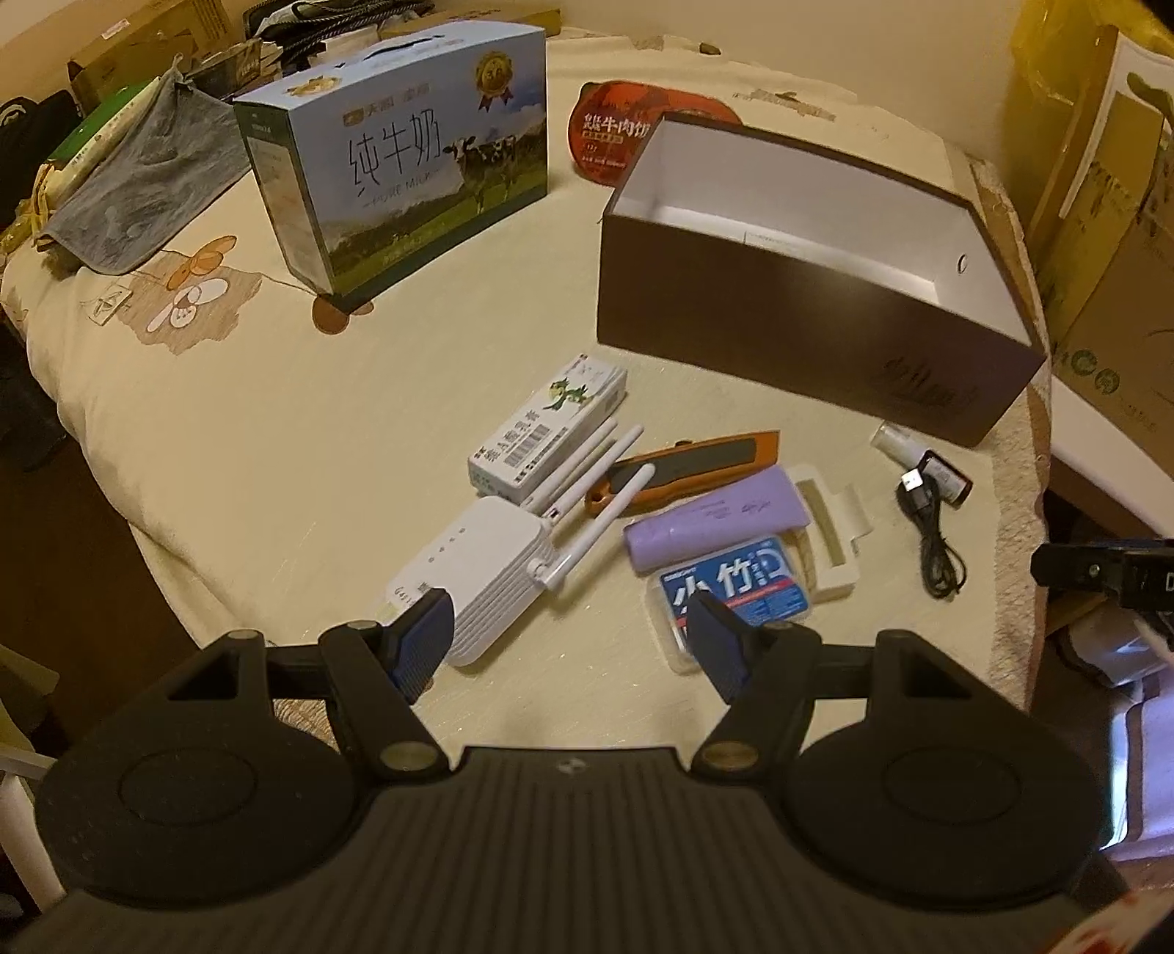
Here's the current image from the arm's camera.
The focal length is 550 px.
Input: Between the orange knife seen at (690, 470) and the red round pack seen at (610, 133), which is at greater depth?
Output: red round pack
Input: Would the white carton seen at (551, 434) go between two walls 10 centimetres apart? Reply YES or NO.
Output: YES
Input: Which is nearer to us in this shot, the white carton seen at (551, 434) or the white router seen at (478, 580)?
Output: white router
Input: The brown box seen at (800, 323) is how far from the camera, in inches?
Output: 13.5
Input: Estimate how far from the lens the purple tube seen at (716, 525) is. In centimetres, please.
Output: 30.6
